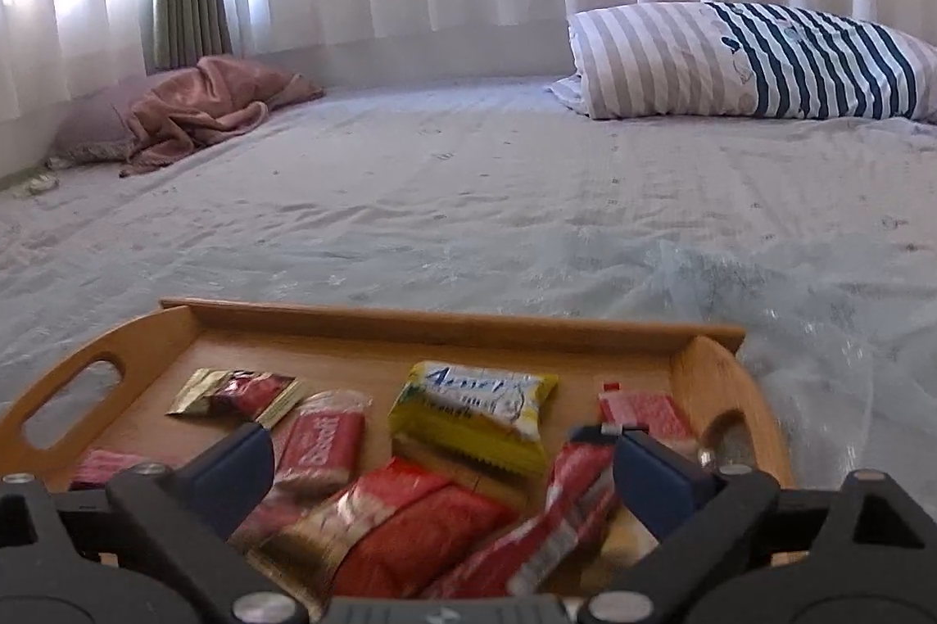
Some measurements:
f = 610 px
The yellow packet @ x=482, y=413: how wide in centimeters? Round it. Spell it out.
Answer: Six centimetres
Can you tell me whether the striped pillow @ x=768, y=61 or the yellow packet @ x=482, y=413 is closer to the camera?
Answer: The yellow packet
